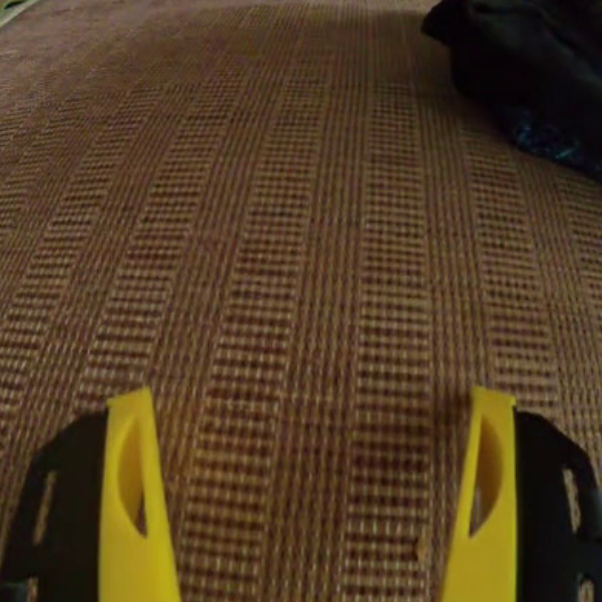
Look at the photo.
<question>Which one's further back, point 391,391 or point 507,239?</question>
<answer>Point 507,239 sits farther back.</answer>
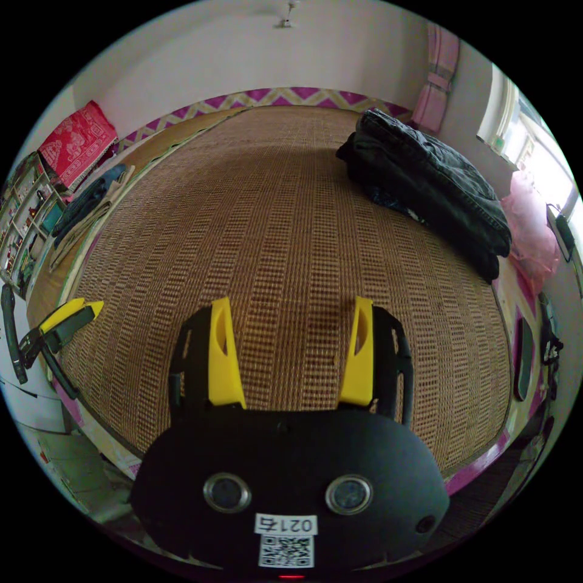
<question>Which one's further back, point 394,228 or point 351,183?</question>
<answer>Point 351,183 sits farther back.</answer>
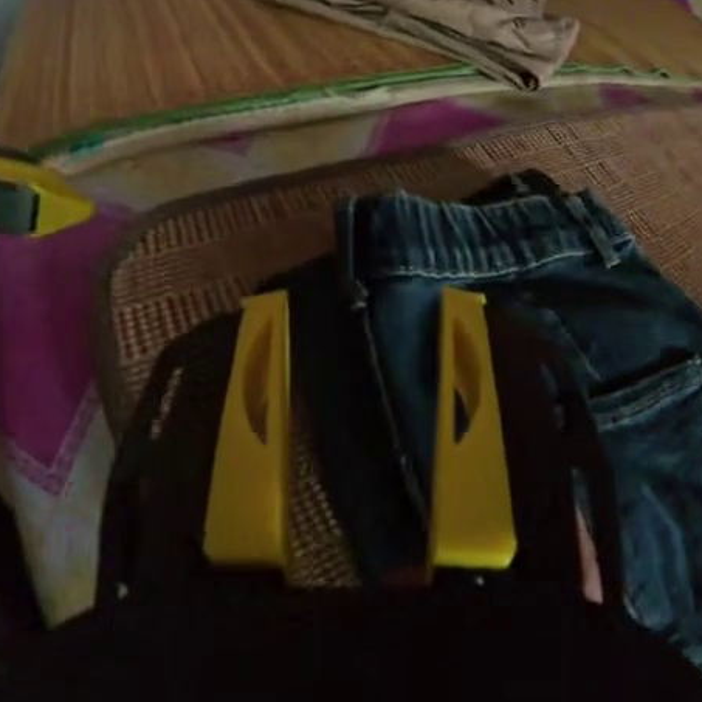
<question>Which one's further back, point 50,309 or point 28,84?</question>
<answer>Point 28,84 sits farther back.</answer>
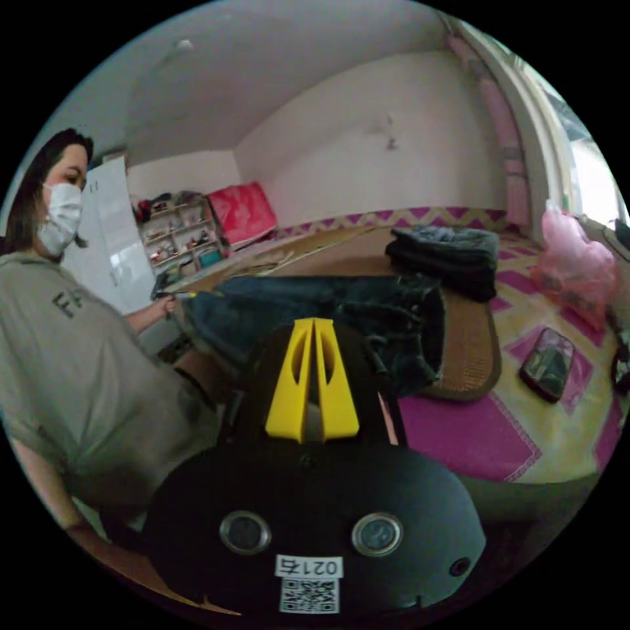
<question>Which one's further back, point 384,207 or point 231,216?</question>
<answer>Point 231,216 sits farther back.</answer>
